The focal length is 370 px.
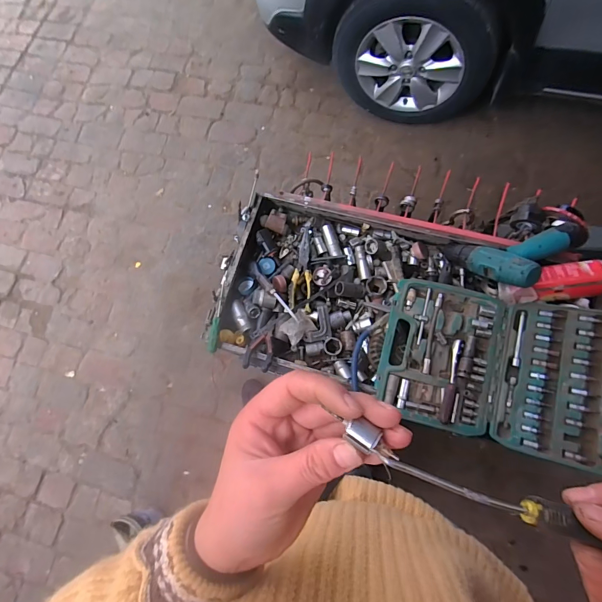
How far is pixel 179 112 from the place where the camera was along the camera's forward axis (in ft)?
5.930

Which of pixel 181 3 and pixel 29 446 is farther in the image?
pixel 181 3

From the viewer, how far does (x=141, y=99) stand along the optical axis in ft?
6.132

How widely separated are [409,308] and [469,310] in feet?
0.353

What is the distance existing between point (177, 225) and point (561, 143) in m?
1.605

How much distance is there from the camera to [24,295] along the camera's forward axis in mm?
1631

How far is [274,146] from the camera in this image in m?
1.668

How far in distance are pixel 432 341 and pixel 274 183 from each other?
1.220 meters

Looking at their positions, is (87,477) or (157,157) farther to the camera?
(157,157)

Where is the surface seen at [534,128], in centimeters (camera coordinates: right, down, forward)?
(92.8, -68.4, 147.0)

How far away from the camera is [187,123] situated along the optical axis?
1.779 meters

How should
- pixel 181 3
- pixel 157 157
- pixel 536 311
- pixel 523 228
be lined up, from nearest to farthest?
pixel 536 311
pixel 523 228
pixel 157 157
pixel 181 3

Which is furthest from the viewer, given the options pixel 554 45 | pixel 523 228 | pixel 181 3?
pixel 181 3

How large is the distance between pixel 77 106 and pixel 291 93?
3.715 feet

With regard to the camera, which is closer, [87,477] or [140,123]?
[87,477]

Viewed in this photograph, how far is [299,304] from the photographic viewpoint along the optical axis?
2.447ft

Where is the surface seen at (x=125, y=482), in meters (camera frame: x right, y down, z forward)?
(-0.638, 0.661, 1.348)

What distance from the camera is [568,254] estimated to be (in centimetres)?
69.4

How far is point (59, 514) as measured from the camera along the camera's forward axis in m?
1.358

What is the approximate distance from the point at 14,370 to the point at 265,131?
4.870ft

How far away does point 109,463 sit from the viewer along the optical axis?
139.2 cm

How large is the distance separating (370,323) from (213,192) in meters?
1.216

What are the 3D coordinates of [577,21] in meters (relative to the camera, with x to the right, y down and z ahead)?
(0.783, -0.792, 1.050)
